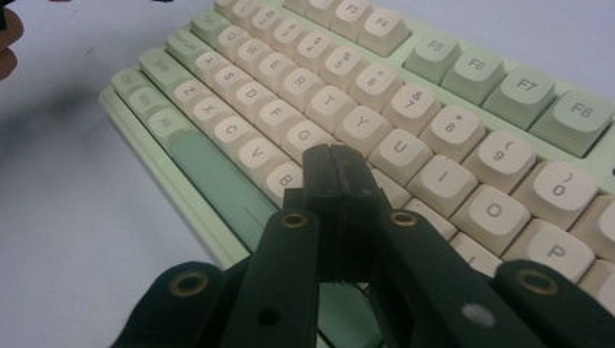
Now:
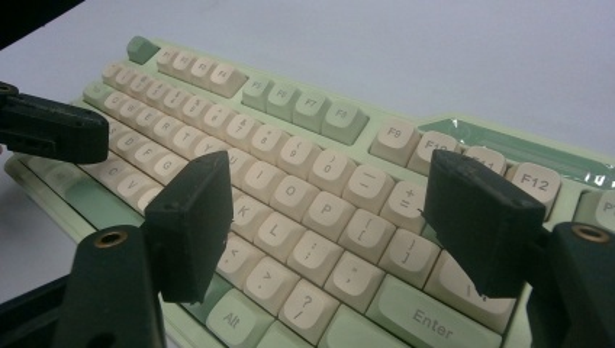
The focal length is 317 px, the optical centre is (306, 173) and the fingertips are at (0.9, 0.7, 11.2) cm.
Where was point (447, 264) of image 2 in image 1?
out of view
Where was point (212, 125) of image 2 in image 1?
[368, 91]
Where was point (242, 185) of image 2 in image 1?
[412, 184]
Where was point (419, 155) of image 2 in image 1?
out of view
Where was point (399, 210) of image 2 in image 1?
out of view
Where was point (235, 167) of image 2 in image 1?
[405, 157]
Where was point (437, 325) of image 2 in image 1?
out of view
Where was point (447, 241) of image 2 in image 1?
out of view
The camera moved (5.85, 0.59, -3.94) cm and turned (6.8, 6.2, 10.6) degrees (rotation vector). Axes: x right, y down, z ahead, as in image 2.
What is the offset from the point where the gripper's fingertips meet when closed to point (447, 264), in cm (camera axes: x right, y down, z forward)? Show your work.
Same point in image 1: out of view, so can't triangulate
Depth ≈ 11.3 cm
Right of the camera = (x - centre x) · depth / focal length = (447 - 306) · 11.3 / 317 = 5.0 cm
Down from the camera = (y - centre y) · depth / focal length = (264 - 173) · 11.3 / 317 = 3.2 cm
From the fingertips = (right, down, depth) - fingertips = (5.0, 3.2, 11.3) - (0.9, 0.7, 11.2) = (4.1, 2.5, 0.1) cm
If I closed now, would that point be between the fingertips? no
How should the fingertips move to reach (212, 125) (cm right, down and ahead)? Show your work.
Same point in image 1: (368, 91)
Lens distortion: small
Corrected for the turn = (368, 91) rotated by (-6.8, -6.2, -10.6) degrees = (320, 124)
Parallax in x = 320 - 212 = 108 px
Pixels from centre = 320 - 306 = 14 px
Depth = (focal length · move right - pixels from centre · move ahead) / parallax = (317 · 5.85 - 14 · (-3.94)) / 108 = (1854.45 - (-55.16)) / 108 = 1909.61 / 108 = 17.7 cm
Right of the camera = (x - centre x) · depth / focal length = (212 - 306) · 17.7 / 317 = -5.2 cm
Down from the camera = (y - centre y) · depth / focal length = (125 - 173) · 17.7 / 317 = -2.7 cm
From the fingertips = (right, down, depth) - fingertips = (-5.2, -2.7, 17.7) - (0.9, 0.7, 11.2) = (-6.1, -3.4, 6.5) cm
If I closed now, would that point be between the fingertips? no
